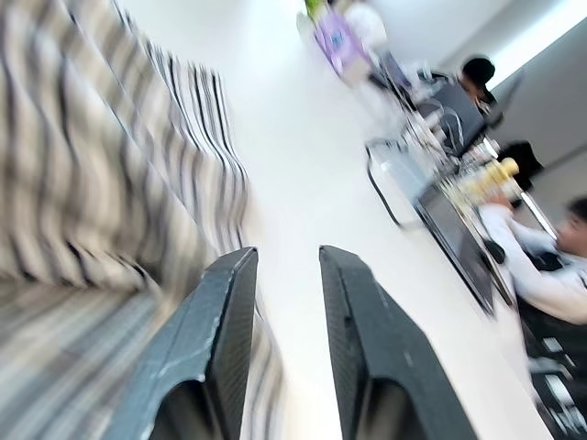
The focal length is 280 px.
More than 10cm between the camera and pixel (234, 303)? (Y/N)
N
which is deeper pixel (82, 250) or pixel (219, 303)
pixel (82, 250)
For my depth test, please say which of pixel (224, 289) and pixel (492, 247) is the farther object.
pixel (492, 247)
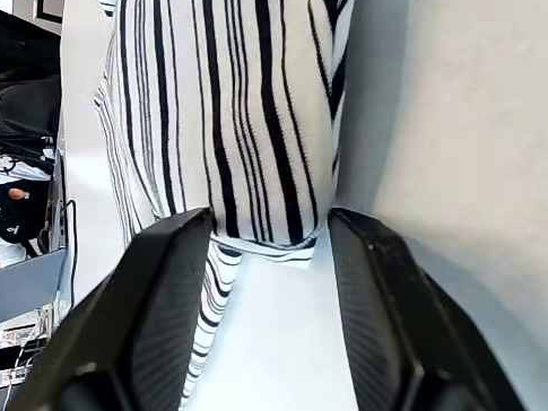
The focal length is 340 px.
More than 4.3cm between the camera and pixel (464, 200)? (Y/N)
Y
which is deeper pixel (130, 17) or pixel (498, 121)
pixel (130, 17)
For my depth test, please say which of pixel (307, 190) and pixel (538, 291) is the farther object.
pixel (307, 190)
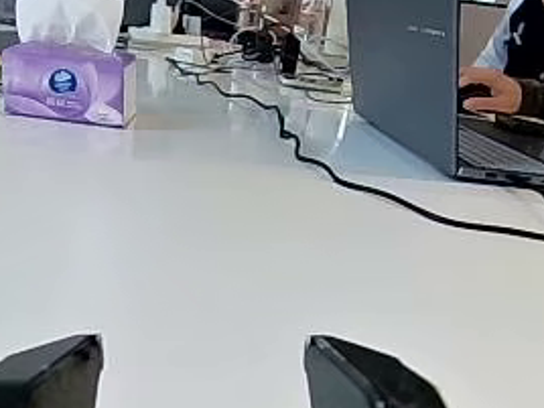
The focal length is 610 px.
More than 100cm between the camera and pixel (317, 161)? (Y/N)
N
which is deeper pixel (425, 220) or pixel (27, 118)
pixel (27, 118)
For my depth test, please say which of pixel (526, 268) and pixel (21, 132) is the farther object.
pixel (21, 132)
